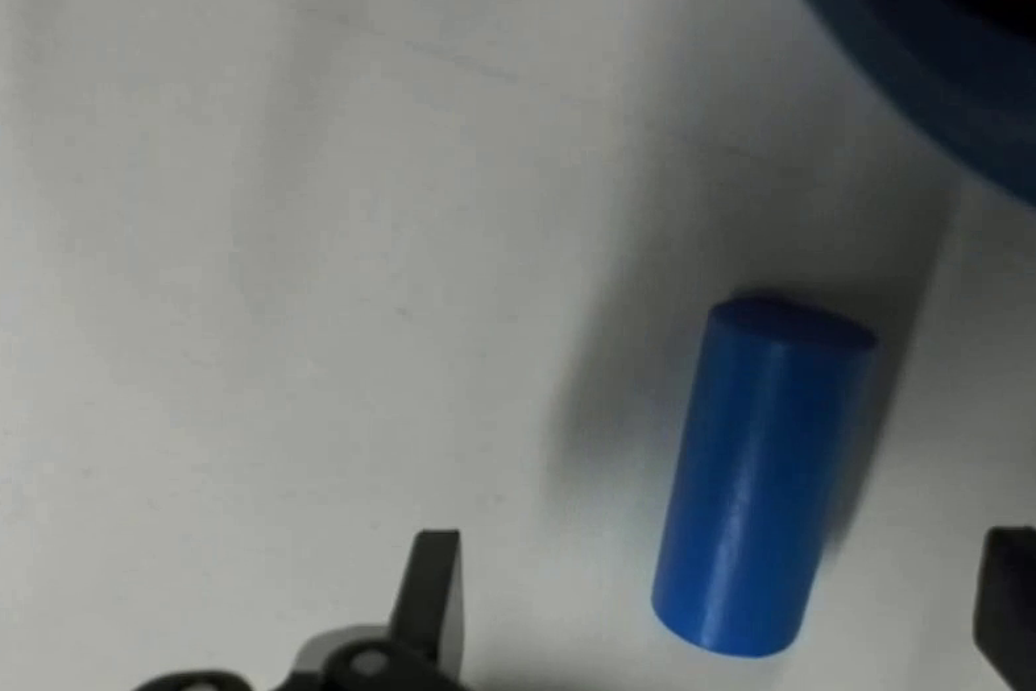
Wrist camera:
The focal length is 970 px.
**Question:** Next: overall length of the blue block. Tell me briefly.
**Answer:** Probably 6.4 cm.

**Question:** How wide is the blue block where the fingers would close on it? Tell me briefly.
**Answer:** Just about 2.9 cm.

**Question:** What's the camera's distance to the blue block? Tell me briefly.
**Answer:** 16.1 cm.

